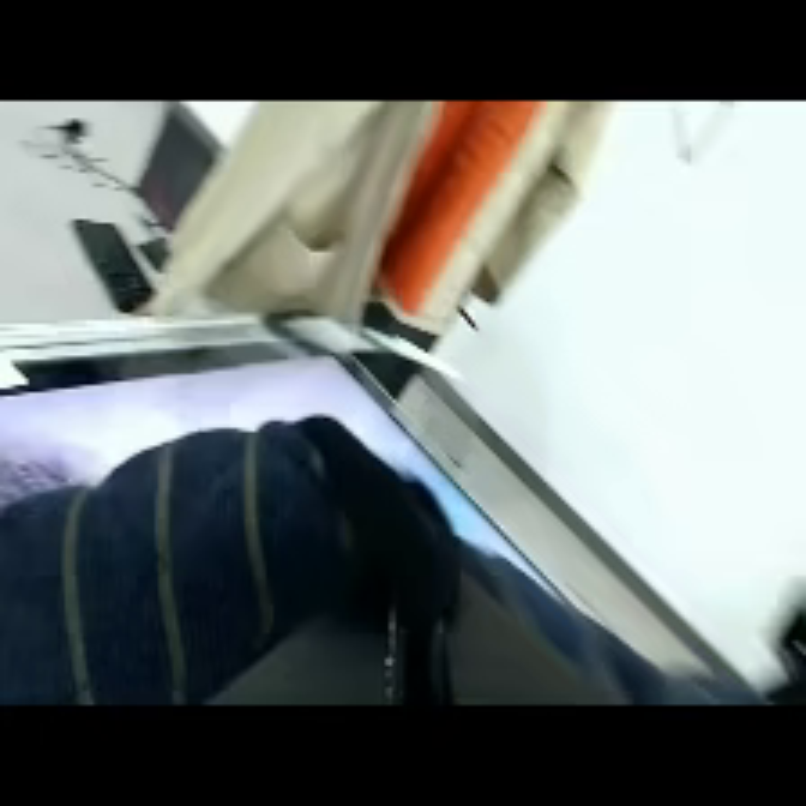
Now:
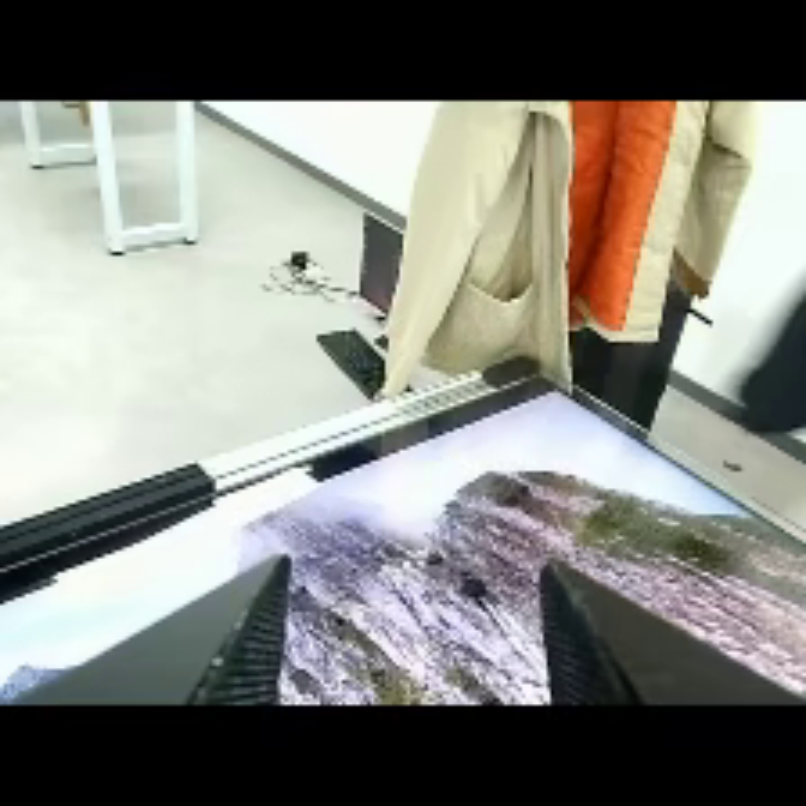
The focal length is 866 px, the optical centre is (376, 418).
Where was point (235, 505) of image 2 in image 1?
out of view
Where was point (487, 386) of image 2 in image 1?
[270, 334]
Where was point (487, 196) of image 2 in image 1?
[333, 137]
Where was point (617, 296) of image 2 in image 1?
[419, 280]
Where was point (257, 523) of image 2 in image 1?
out of view
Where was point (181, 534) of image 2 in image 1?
out of view
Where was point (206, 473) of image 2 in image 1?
out of view
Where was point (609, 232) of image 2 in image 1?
[433, 215]
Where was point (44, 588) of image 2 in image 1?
out of view
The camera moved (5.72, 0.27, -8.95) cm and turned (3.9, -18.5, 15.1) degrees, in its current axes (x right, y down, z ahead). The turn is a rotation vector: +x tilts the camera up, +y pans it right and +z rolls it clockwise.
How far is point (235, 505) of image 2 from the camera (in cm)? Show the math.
In image 1: out of view, so can't triangulate
Depth by eye ≈ 102.2 cm
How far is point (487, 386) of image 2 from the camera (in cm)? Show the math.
In image 1: (270, 334)
Lens distortion: small
Without the rotation = (270, 334) rotated by (-3.9, 18.5, -15.1) degrees = (538, 386)
Shift in x = 538 − 487 = 51 px
Pixels from centre = 538 − 376 = 162 px
Depth = (focal length × move right − pixels from centre × move ahead) ÷ shift = (866 × 5.72 − 162 × (-8.95)) ÷ 51 = (4953.52 − (-1449.9)) ÷ 51 = 6403.42 ÷ 51 = 125.6 cm
